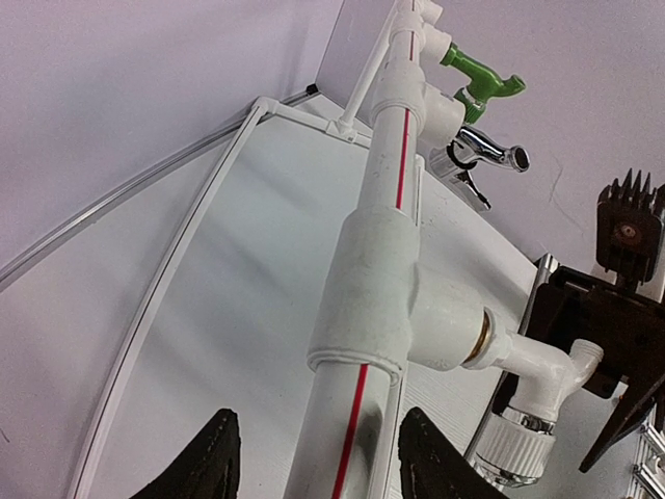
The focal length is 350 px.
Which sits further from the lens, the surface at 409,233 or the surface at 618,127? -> The surface at 618,127.
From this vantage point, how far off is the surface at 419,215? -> Approx. 28.7 inches.
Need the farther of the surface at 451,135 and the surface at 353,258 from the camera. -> The surface at 451,135.
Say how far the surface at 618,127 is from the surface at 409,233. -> Approx. 27.1 inches.
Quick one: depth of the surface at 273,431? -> Approx. 16.9 inches.
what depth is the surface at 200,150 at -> Approx. 26.2 inches.
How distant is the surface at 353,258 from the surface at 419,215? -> Approx. 25.0 inches.
